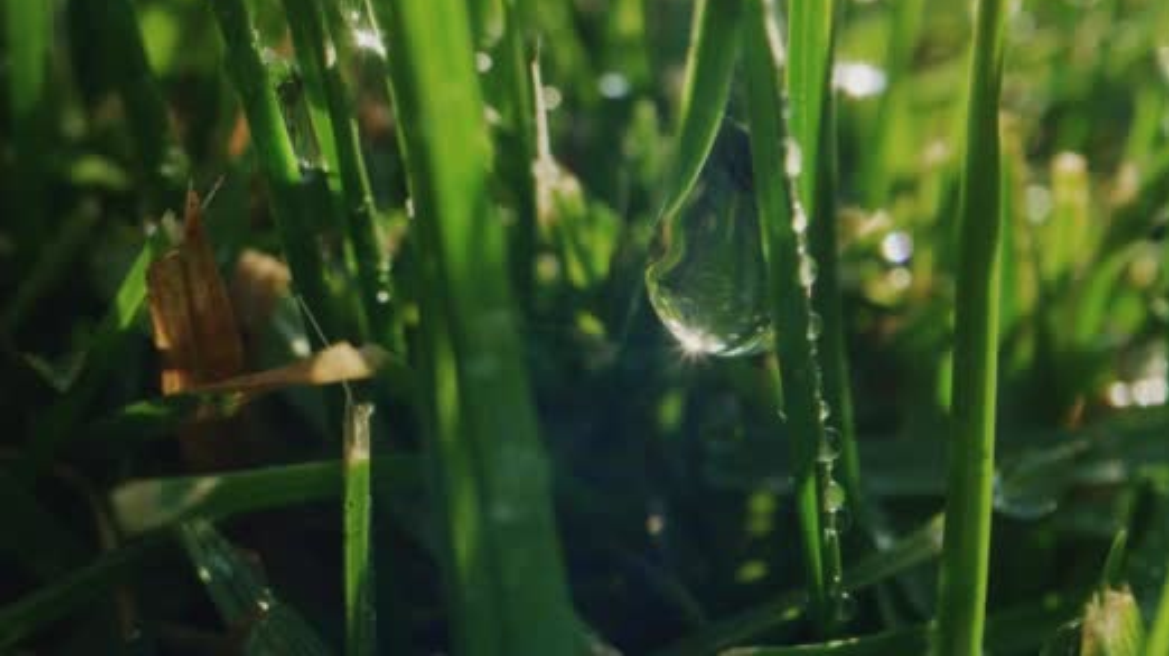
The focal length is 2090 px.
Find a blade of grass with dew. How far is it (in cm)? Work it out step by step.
Pixel: (247, 491)
Opposite edges: (113, 509), (419, 469)
Size in pixels = sqrt((419 - 113)^2 + (509 - 469)^2) = 309 px
Physical size: about 1.0 cm
Distance from the camera = focal length * physical size / size in pixels = 2090 * 1.0 / 309 = 6.8 cm
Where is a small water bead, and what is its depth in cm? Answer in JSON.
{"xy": [713, 258], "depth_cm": 7.2}
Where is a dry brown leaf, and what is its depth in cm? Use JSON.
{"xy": [193, 312], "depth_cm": 7.5}
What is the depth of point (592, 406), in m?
0.086
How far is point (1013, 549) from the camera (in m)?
0.082
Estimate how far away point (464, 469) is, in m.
0.059
